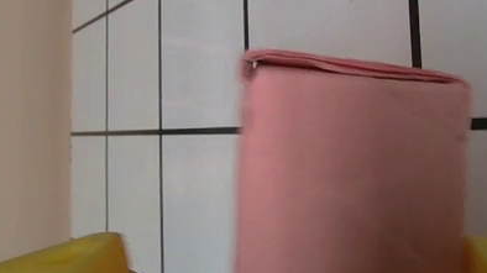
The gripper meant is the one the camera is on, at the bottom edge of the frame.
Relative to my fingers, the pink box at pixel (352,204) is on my right.
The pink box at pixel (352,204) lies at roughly 0.085 metres from the camera.
